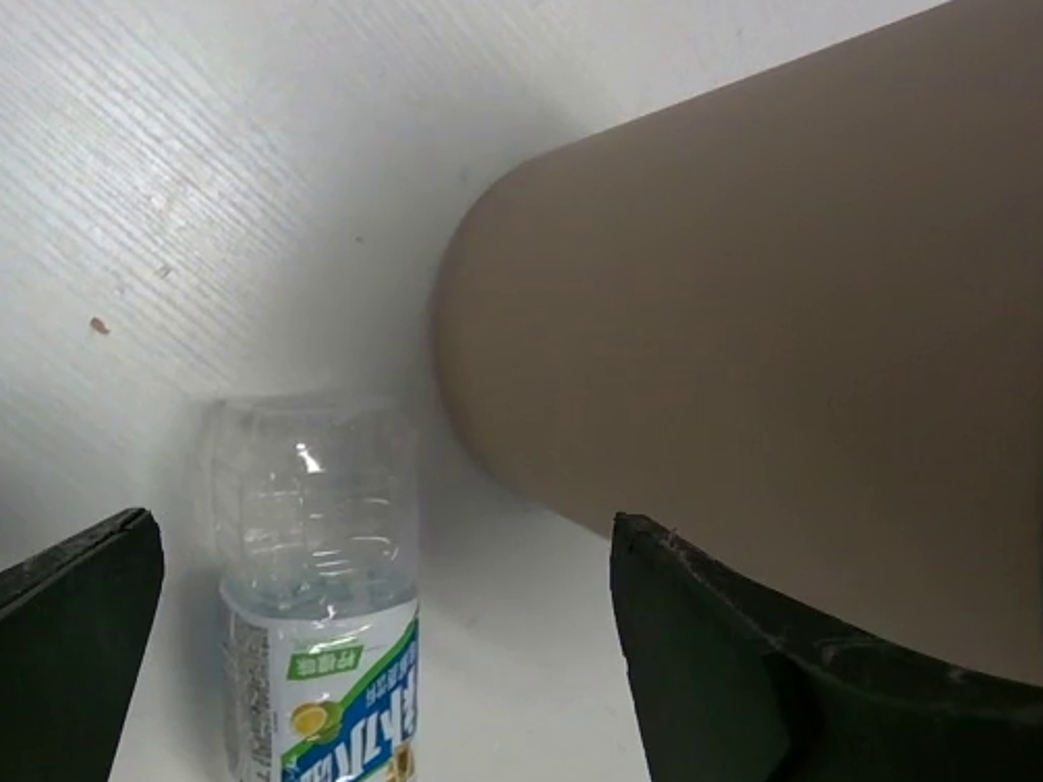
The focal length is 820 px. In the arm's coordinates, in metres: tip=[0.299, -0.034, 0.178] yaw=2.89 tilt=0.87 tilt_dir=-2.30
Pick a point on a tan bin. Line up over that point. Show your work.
Tan bin: at (780, 349)
Going straight down, the gripper lands at: (182, 430)
Gap right in the image ~ 0.078 m
Gap up in the image ~ 0.033 m
Image right, in the arm's axes = (cos(yaw), sin(yaw)) = (cos(2.89), sin(2.89)) = (-0.969, 0.249)
Image up, in the arm's axes = (-sin(yaw), cos(yaw)) = (-0.249, -0.969)
Move = gap right * image right + gap up * image up = 0.078 * (-0.969, 0.249) + 0.033 * (-0.249, -0.969) = (-0.084, -0.013) m
Target = tip + move = (0.299, -0.034) + (-0.084, -0.013) = (0.215, -0.047) m
Distance to move = sqrt((-0.084)**2 + (-0.013)**2) = 0.085 m
Lined up before moving (within 0.02 m)? 0.085 >= 0.02, so no
